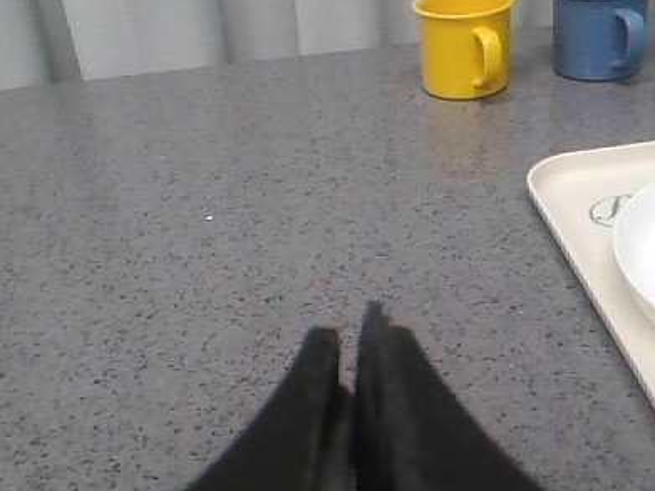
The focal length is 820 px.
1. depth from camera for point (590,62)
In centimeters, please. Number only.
61
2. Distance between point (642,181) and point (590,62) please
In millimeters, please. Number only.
172
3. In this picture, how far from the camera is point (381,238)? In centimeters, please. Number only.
46
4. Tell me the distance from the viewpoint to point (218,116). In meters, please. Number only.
0.64
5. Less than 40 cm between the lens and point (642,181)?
no
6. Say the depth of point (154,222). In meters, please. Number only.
0.50
